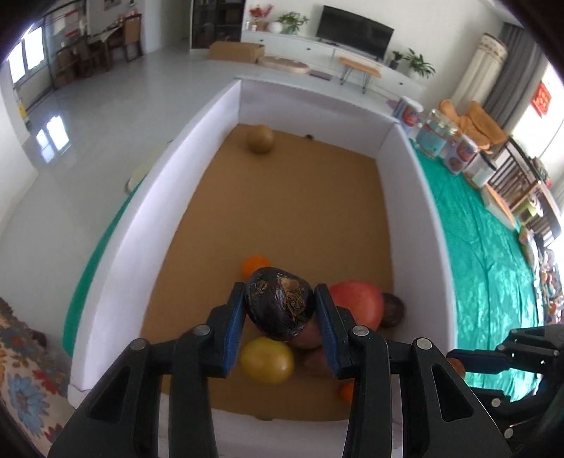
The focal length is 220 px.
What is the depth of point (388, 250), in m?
0.277
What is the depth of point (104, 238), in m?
0.214
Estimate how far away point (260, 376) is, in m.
0.148
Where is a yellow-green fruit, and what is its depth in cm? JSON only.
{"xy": [265, 360], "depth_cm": 15.3}
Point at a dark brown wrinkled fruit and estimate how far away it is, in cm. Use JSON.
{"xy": [281, 299], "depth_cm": 9.6}
